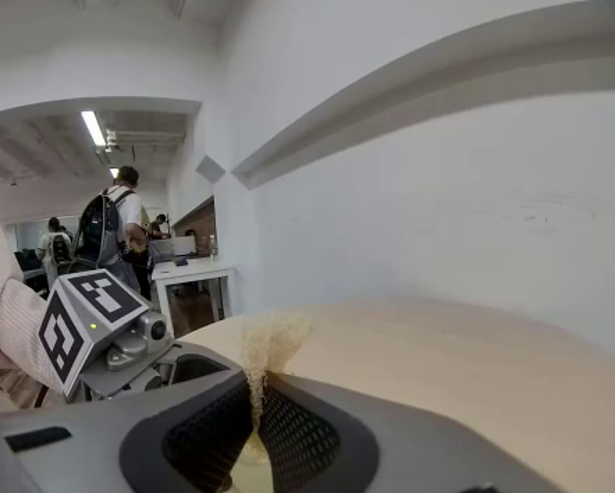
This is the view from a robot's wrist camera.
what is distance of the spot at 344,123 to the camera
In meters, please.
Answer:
0.797
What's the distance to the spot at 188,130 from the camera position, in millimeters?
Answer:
2666
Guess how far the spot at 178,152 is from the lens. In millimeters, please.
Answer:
3204
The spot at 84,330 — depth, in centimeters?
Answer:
7.2
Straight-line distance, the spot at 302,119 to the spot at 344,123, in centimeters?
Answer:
16.6
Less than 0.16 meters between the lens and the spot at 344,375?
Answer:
nope
